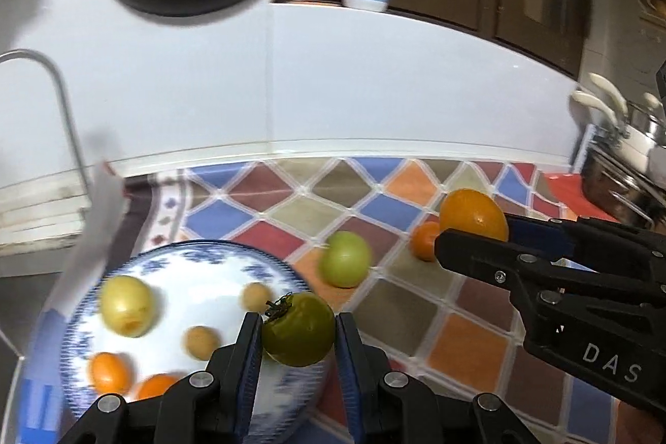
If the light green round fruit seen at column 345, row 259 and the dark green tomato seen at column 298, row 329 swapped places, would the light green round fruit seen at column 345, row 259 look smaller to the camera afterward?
no
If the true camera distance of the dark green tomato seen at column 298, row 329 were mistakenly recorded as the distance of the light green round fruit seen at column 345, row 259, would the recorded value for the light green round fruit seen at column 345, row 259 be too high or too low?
too low
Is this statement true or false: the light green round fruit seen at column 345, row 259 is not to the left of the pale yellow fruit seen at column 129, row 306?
true
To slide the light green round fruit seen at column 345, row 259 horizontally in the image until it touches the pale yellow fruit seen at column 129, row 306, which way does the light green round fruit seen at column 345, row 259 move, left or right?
left
